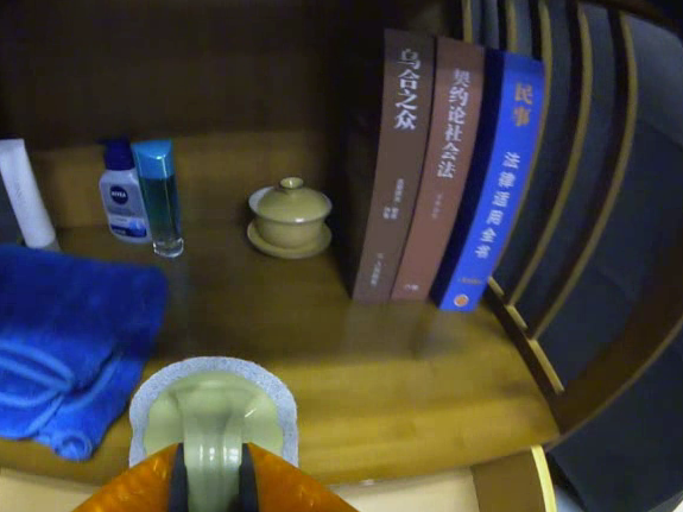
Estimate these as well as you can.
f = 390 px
[request] Tell me the distance from the viewpoint to the lidded tea bowl.
[reply] Its depth is about 36.9 centimetres.
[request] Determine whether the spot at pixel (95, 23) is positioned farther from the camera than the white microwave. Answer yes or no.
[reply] This photo doesn't show any white microwave.
[request] At which pixel can you see the folded blue towel, and how far away, in centimetres?
[reply] (40, 348), 18.2 centimetres
[request] Checking: how far is the white tube from my camera right now?
[reply] Its depth is about 29.2 centimetres.
